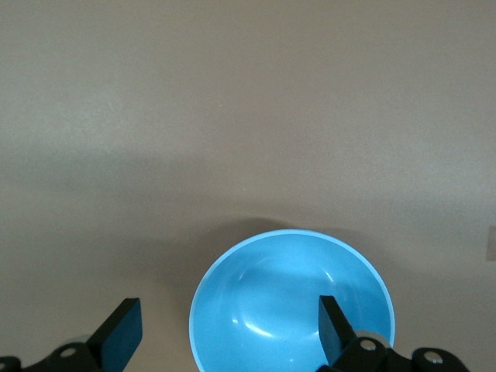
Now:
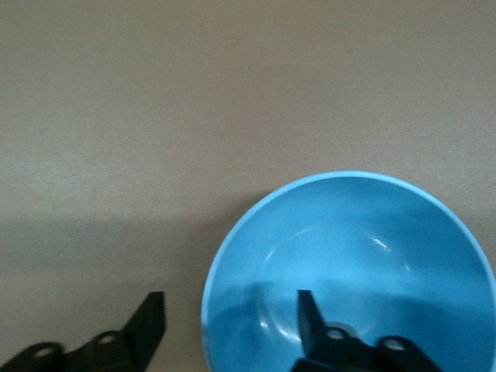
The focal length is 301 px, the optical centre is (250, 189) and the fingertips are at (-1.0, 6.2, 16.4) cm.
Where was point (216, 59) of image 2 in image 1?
[229, 102]
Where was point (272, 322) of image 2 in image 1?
[241, 319]
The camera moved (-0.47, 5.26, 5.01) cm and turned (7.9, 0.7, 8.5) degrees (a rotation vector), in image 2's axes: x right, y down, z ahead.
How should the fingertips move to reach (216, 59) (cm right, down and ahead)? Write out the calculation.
Same point in image 1: (229, 102)
Lens distortion: small
With the camera's turn undone = (229, 102) rotated by (-7.9, -0.7, -8.5) degrees = (217, 149)
Parallax in y = 149 - 59 = 90 px
Pixels from centre = 149 - 189 = -40 px
Depth = (focal length * move down - pixels from centre * move ahead) / parallax = (301 * 5.26 - (-40) * 5.01) / 90 = (1583.26 - (-200.4)) / 90 = 1783.66 / 90 = 19.8 cm
Right of the camera = (x - centre x) * depth / focal length = (216 - 250) * 19.8 / 301 = -2.2 cm
Down from the camera = (y - centre y) * depth / focal length = (59 - 189) * 19.8 / 301 = -8.6 cm
From the fingertips = (right, down, depth) - fingertips = (-2.2, -8.6, 19.8) - (-1.0, 6.2, 16.4) = (-1.2, -14.8, 3.4) cm
Between the fingers? no
